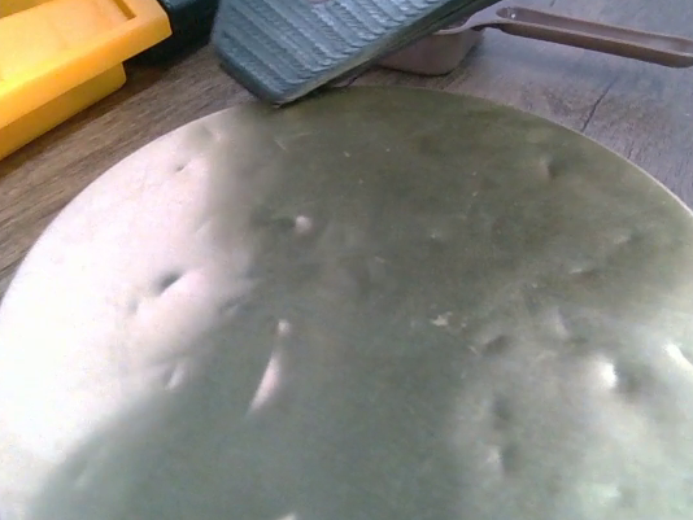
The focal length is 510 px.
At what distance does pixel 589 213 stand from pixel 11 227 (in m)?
0.17

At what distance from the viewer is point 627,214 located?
0.195ft

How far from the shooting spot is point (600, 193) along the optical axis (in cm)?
6.2

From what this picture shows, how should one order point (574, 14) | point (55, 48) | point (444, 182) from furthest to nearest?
1. point (574, 14)
2. point (55, 48)
3. point (444, 182)

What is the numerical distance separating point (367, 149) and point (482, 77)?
19.5cm

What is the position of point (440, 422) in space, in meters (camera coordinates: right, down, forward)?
(0.008, 0.013, 0.042)

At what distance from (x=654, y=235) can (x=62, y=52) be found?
191mm

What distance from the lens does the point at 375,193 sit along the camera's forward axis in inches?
2.48

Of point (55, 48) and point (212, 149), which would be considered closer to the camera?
point (212, 149)

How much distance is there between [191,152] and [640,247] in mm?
58

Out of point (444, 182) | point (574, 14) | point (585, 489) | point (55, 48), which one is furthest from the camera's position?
point (574, 14)

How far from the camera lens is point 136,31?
19.6 cm

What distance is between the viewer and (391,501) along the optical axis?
0.124 feet

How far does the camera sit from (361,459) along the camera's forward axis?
0.132ft

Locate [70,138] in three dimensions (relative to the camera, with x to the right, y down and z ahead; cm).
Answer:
(-10.9, -4.8, 20.2)

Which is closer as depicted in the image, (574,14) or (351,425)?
(351,425)

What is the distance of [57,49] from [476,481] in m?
0.20

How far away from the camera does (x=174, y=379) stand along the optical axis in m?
0.05

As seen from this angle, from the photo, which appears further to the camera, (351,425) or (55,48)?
(55,48)

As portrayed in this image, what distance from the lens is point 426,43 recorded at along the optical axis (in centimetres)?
22.4

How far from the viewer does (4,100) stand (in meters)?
0.16

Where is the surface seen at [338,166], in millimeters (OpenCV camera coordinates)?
(-1, -12, 67)
